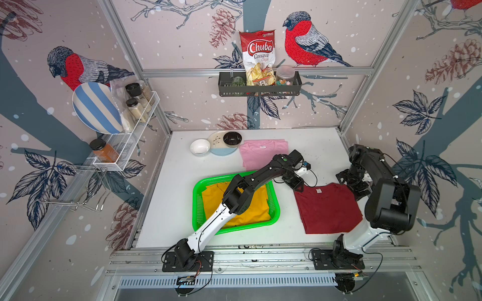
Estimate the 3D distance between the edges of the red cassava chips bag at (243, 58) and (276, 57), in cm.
17.0
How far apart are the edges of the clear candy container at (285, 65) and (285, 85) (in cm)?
9.2
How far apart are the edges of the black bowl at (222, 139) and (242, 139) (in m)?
0.119
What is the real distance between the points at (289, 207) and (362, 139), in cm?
62.7
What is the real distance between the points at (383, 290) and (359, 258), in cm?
19.4
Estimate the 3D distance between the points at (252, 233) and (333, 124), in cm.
91.6
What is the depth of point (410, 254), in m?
0.771
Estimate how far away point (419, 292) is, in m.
0.687
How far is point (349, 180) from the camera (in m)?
0.775
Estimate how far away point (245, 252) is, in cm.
77.9
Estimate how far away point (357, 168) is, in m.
0.712
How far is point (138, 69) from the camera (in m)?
0.910
